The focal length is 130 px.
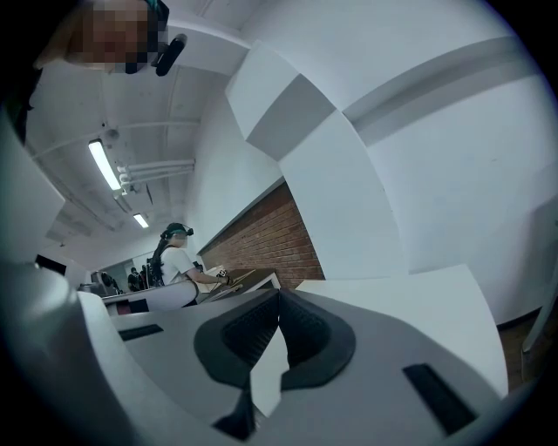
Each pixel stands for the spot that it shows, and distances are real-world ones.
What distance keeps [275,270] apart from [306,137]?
118.2 centimetres

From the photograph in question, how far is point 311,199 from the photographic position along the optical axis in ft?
2.013

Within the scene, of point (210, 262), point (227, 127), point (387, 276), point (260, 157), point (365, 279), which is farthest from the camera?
point (210, 262)

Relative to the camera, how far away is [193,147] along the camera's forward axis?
6.223ft

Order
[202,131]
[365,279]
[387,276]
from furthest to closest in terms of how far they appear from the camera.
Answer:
[202,131], [365,279], [387,276]

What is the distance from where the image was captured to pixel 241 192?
3.667 ft

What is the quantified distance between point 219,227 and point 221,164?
0.867m

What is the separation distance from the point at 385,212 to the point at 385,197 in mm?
57

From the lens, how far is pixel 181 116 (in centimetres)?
130.5

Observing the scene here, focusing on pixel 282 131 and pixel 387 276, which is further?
pixel 282 131

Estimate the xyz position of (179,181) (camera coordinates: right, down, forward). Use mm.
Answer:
(-2469, -991, 2681)

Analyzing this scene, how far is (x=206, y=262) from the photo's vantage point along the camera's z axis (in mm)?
4076

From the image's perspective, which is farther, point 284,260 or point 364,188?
point 284,260

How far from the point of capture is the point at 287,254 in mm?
1121

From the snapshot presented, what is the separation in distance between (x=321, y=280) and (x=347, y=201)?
0.450 m

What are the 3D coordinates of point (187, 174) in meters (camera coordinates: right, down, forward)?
(-2.179, -1.112, 2.606)

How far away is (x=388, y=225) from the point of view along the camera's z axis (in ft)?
1.335

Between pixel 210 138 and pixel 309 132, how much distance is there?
143.9 cm

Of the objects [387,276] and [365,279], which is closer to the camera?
[387,276]

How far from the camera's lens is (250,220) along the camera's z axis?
54.82 inches

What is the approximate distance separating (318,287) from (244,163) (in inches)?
40.43

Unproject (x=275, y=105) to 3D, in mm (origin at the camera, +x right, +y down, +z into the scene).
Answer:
(-21, -482, 439)

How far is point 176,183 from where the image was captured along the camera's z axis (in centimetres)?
268.1
